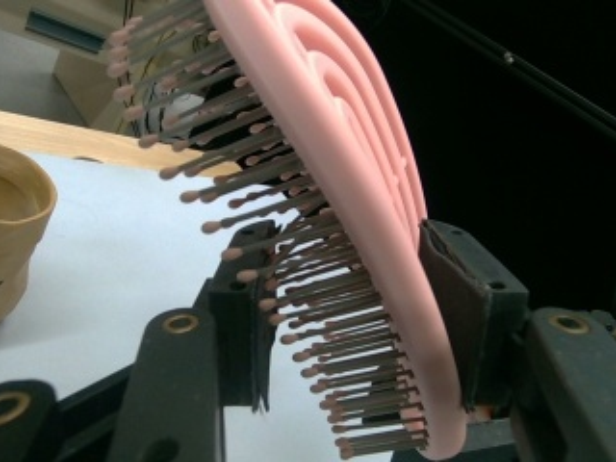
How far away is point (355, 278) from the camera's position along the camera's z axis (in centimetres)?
7.4

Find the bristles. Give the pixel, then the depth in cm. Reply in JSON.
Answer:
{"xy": [301, 289], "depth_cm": 7.8}

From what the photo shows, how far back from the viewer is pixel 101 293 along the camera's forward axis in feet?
0.899

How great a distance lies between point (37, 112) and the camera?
150.4 cm

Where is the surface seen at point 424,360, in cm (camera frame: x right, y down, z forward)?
(2.0, 2.2, 7.1)

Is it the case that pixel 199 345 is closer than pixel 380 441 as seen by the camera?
Yes

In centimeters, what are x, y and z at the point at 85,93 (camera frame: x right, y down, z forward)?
(-88.7, -54.9, 164.0)

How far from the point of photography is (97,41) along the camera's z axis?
1.312 metres

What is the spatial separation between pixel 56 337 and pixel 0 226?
8.7 centimetres

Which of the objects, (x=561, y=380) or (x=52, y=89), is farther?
(x=52, y=89)

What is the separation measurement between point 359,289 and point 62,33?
1512 millimetres

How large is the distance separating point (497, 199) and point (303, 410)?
92.0 cm

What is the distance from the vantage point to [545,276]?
0.986 meters

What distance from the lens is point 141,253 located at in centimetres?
32.9

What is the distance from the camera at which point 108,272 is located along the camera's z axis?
0.293m

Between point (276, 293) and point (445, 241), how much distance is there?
0.135 feet

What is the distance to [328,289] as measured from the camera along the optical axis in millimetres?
77

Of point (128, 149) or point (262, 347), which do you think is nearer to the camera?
point (262, 347)
